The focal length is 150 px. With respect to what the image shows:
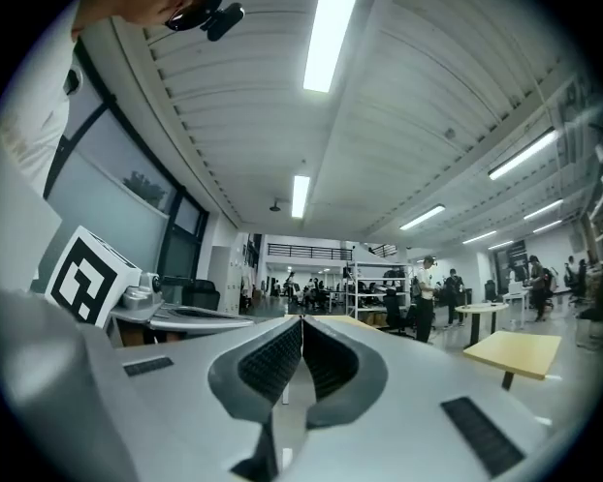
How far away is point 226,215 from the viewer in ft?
10.354

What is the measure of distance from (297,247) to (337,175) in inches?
156.43

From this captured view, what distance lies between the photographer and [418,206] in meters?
2.363

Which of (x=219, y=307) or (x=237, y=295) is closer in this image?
(x=219, y=307)

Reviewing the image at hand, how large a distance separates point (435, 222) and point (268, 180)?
418.5 centimetres

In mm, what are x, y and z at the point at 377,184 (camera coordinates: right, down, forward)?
(1273, -957, 2209)

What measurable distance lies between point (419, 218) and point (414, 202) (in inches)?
13.46

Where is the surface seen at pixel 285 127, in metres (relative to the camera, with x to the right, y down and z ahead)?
(-0.181, -1.283, 1.409)

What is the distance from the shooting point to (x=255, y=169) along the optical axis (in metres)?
2.089

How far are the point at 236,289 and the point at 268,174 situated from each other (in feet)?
7.919

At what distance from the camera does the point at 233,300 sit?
276.9 centimetres

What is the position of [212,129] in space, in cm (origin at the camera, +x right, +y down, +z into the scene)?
(-106.2, -134.7, 135.4)

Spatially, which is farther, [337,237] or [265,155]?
[337,237]

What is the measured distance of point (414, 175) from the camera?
185.3 cm

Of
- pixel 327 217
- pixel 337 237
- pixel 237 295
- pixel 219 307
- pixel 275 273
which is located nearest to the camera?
pixel 219 307

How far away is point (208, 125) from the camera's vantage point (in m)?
1.292

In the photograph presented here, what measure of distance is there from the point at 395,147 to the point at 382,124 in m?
0.401

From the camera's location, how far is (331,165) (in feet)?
6.348

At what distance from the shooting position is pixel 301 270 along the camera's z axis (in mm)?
5802

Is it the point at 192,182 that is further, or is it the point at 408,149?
the point at 192,182

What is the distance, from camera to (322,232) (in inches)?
165.95

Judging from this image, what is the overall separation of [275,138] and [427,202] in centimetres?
299.7

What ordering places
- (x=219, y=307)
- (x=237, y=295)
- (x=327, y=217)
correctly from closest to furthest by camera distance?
(x=219, y=307), (x=237, y=295), (x=327, y=217)
